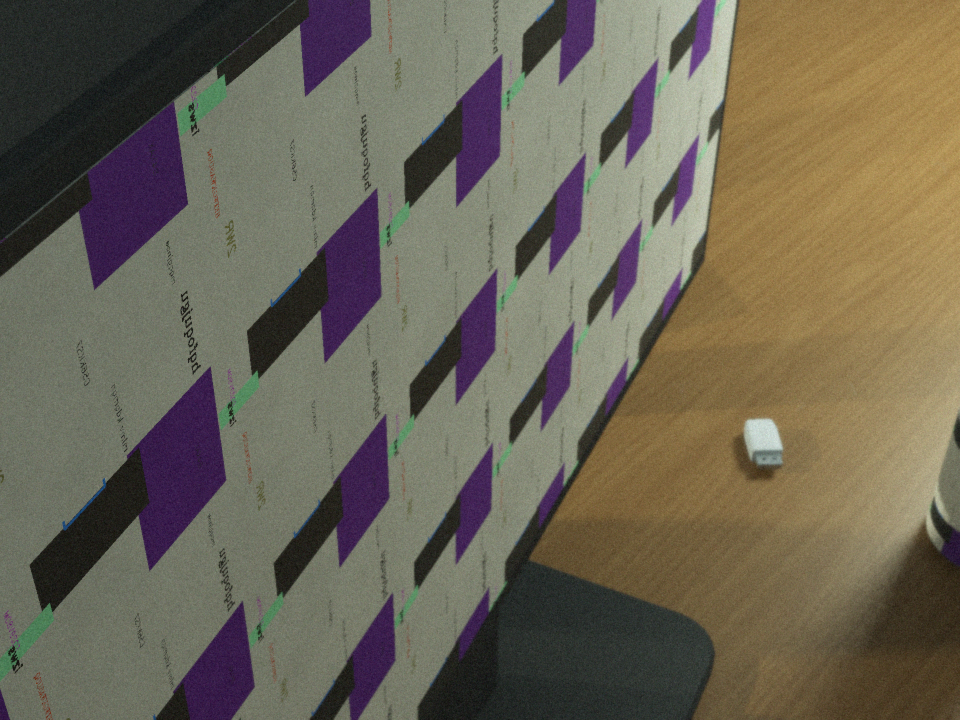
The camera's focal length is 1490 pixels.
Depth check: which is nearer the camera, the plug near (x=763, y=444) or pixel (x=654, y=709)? Pixel (x=654, y=709) sits closer.
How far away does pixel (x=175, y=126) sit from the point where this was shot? Maybe 302 millimetres.
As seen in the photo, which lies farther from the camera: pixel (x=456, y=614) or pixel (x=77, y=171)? Pixel (x=456, y=614) lies farther out.
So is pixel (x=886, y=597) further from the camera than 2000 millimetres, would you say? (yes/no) no
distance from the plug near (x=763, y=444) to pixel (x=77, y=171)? About 624 millimetres, straight-line.
